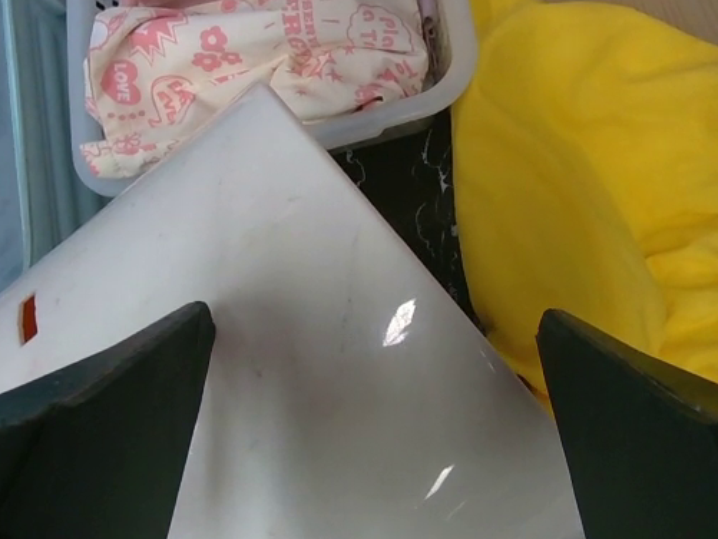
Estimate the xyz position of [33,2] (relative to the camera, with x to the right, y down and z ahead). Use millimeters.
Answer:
(-242, -199, 416)

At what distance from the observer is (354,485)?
145mm

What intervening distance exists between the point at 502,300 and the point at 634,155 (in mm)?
122

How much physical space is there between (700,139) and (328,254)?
26.8 cm

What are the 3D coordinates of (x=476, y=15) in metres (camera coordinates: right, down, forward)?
(0.069, -0.148, 0.318)

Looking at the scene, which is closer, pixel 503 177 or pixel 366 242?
pixel 366 242

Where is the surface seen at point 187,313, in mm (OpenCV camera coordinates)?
(-40, 10, 135)

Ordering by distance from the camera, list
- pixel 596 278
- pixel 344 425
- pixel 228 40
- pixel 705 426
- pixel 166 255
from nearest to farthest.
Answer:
pixel 705 426, pixel 344 425, pixel 166 255, pixel 596 278, pixel 228 40

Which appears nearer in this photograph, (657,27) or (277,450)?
(277,450)

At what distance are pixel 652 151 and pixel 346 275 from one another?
254 mm

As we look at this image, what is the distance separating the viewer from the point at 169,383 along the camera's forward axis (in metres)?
0.118

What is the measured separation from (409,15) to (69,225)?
0.269m

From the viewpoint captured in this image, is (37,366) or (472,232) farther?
(472,232)

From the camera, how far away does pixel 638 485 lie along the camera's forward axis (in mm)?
91

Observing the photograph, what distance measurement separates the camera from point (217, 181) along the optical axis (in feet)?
0.544

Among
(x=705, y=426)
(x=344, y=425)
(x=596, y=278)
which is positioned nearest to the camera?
(x=705, y=426)

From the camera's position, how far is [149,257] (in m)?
0.169

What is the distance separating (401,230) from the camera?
1.331 ft

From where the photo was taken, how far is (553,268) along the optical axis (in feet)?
0.947

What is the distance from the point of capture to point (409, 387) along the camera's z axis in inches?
5.69

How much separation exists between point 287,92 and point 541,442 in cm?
26.1

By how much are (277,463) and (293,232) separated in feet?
0.199

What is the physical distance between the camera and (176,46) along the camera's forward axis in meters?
0.333
